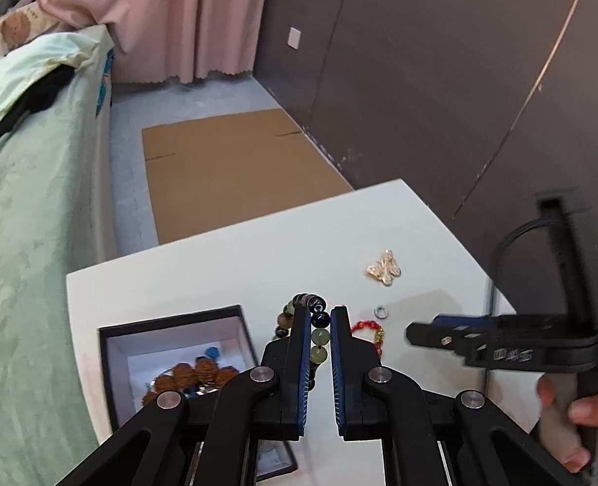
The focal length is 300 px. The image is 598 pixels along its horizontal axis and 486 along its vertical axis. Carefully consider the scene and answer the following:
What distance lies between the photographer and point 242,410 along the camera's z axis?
0.208ft

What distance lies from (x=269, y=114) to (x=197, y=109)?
343mm

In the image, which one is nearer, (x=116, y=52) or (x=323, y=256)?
(x=323, y=256)

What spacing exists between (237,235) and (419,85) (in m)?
0.675

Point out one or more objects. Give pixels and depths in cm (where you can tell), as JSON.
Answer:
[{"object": "dark wall", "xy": [463, 69], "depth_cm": 54.6}, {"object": "black jewelry box", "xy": [169, 328], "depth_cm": 18.2}, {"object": "red bracelet", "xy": [367, 331]}]

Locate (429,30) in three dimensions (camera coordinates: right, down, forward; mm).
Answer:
(325, -546, 576)

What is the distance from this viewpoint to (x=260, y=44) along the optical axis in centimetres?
135.5

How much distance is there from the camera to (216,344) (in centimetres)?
22.2

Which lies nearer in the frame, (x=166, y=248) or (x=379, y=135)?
(x=166, y=248)

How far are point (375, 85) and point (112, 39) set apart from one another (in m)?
1.176

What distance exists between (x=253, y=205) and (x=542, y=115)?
82.5 cm

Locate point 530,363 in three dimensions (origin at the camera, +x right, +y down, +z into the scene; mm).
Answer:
(117, 63, 112)

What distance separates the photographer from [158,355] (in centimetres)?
20.8

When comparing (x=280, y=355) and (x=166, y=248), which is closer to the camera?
(x=280, y=355)

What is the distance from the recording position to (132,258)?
0.259 metres

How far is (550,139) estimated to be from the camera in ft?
1.384

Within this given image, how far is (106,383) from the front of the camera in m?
0.144

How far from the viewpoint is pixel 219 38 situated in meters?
1.220
